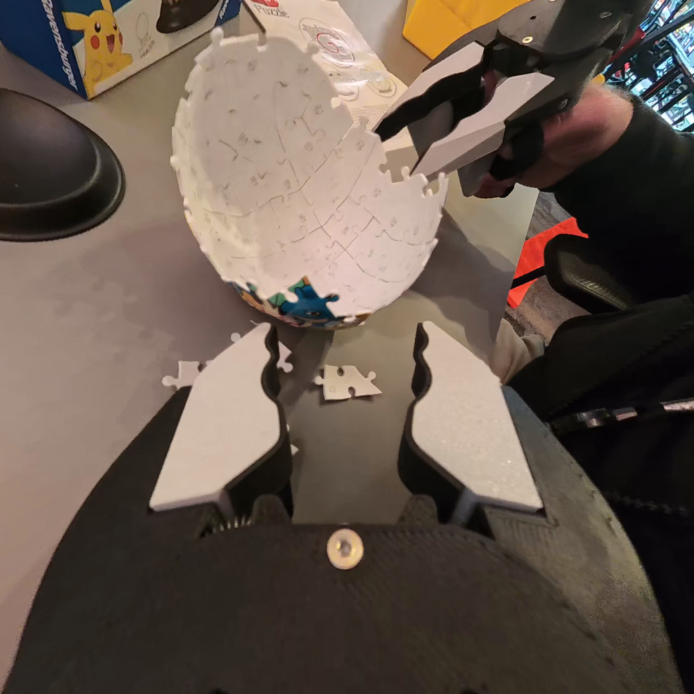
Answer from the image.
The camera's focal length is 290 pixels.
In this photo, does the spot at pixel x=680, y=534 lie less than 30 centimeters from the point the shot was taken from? Yes
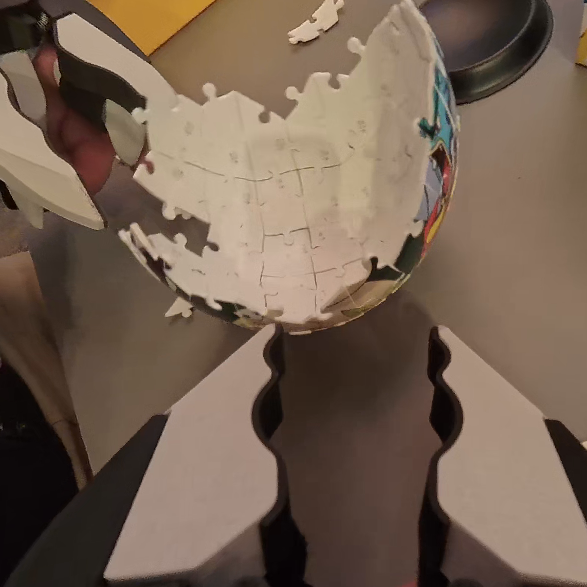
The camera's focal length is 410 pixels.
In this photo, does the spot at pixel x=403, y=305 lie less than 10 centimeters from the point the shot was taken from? No
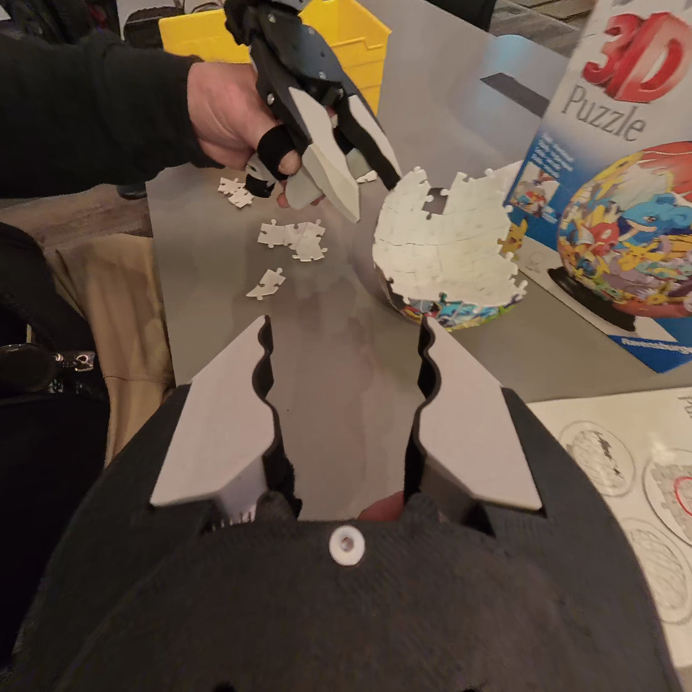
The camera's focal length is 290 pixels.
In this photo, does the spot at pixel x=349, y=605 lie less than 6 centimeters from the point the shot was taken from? Yes
